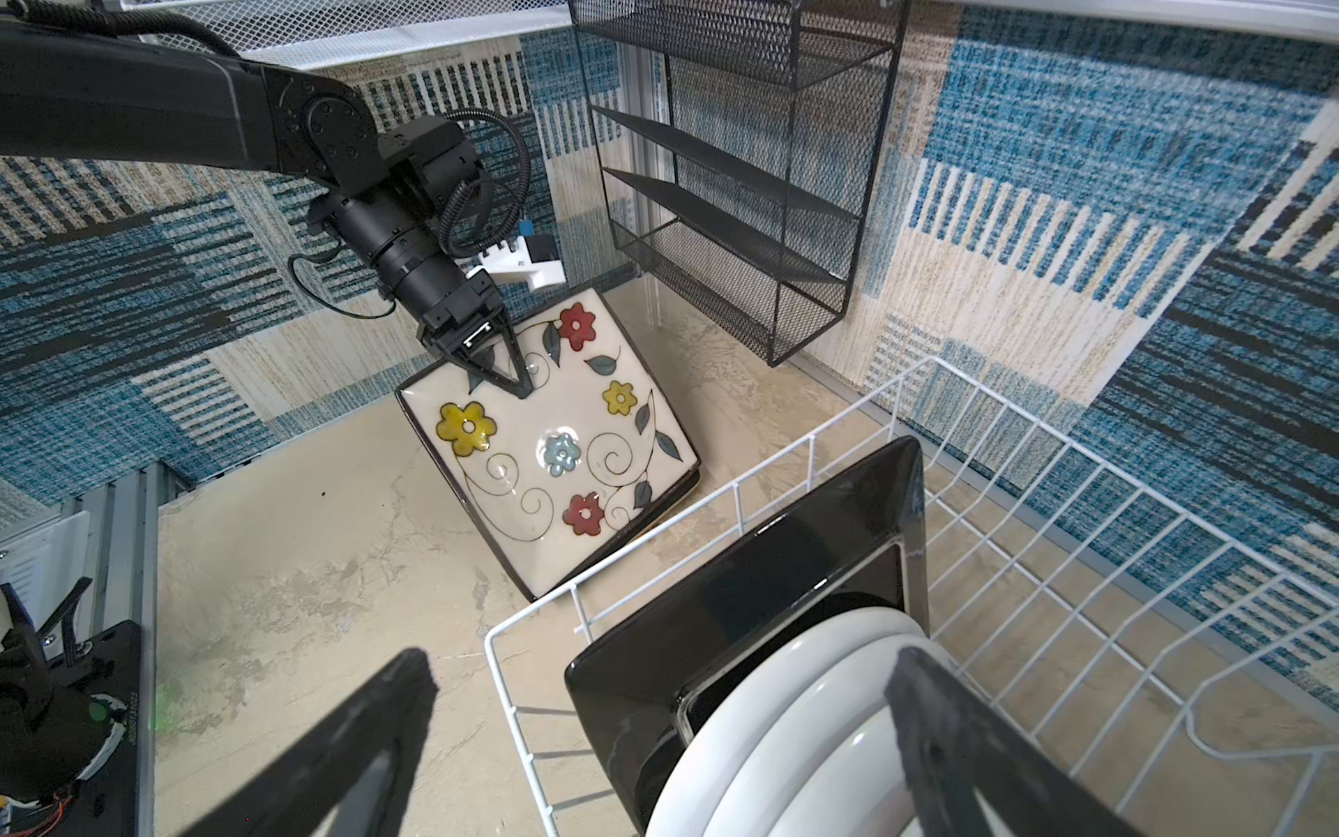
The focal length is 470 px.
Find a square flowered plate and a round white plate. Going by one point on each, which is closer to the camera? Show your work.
Square flowered plate: at (565, 466), depth ≈ 45.6 cm
Round white plate: at (788, 672), depth ≈ 21.1 cm
Compare the depths: 21.1 < 45.6
Closer to the camera: round white plate
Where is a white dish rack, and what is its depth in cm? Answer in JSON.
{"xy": [936, 385], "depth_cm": 52.3}
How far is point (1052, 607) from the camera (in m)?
0.405
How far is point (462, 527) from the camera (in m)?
0.490
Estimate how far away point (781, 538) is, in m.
0.220
